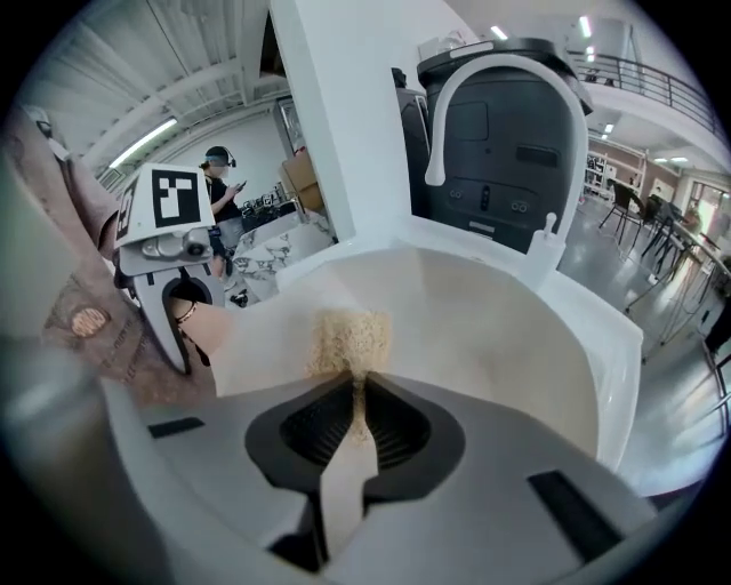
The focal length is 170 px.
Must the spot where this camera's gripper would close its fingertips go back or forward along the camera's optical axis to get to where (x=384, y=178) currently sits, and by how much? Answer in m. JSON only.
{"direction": "forward", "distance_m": 0.372}

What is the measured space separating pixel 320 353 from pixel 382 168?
53.8 cm

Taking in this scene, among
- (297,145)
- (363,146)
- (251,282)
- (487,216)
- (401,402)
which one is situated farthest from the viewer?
(297,145)

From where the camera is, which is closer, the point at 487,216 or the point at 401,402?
the point at 401,402

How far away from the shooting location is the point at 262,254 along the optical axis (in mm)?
675

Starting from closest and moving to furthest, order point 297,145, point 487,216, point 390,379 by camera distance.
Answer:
1. point 390,379
2. point 487,216
3. point 297,145

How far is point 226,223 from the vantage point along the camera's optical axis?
1130 mm

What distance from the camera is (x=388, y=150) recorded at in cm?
43.4

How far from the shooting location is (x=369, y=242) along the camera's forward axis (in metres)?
0.510

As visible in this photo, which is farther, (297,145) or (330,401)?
(297,145)

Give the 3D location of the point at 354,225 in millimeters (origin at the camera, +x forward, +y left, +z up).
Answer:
(513, 28, 192)

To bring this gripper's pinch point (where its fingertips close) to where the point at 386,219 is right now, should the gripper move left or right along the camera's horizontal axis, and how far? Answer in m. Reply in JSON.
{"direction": "right", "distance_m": 0.085}

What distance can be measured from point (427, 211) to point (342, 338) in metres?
0.761

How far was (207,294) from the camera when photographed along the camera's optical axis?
15.6 centimetres

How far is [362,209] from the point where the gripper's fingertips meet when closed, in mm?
488

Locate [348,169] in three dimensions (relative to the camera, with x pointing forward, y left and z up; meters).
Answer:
(0.416, 0.040, 0.323)

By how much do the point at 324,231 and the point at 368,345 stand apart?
744mm

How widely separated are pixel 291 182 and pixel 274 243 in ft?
2.789

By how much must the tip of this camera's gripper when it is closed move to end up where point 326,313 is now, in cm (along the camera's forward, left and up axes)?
(1.2, 1.9, 3.5)

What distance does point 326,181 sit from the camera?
1.713 ft

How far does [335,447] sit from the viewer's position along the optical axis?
8.0 cm

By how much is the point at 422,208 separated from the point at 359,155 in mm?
420

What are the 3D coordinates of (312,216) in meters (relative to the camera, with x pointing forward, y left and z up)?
(0.831, 0.265, 0.368)

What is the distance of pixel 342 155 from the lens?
38.8 centimetres

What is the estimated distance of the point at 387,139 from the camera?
1.362 ft

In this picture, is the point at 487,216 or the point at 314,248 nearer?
the point at 487,216

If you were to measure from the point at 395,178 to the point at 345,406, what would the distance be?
595 mm
